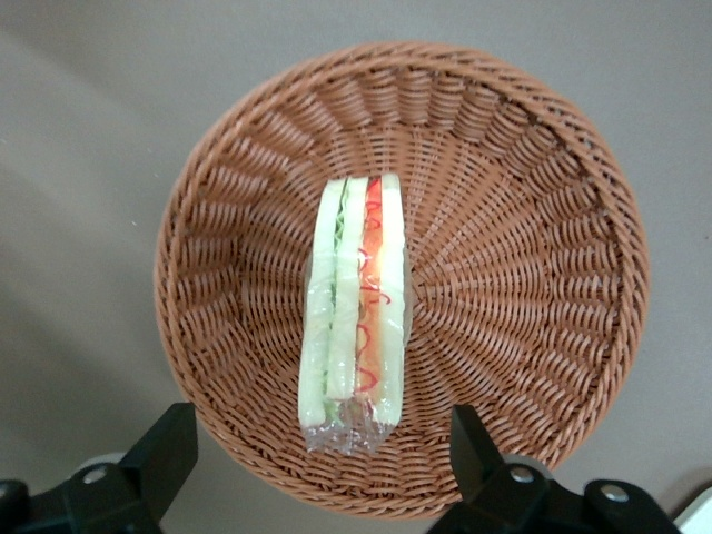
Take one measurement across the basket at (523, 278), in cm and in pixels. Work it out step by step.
True size ≈ 29.0 cm
Edges: (172, 368), (627, 185)
Apparent size = sqrt((627 - 172)^2 + (368 - 185)^2) = 490 px
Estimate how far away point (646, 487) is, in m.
0.336
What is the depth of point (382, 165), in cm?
28.2
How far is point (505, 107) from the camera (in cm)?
24.2
